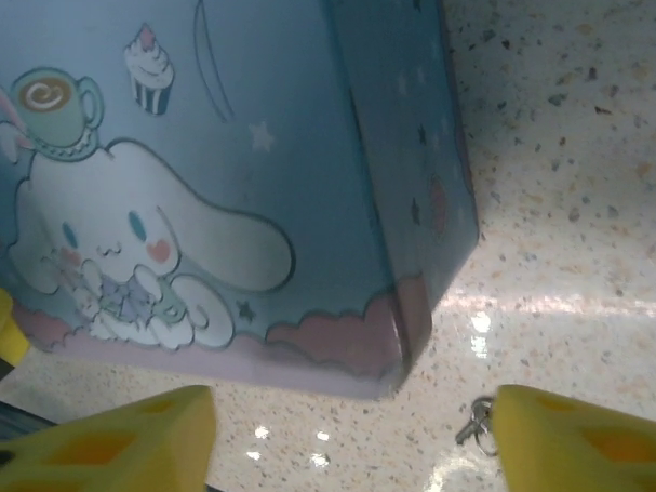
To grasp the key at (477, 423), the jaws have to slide right.
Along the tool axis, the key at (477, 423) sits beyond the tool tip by 2.1 inches.
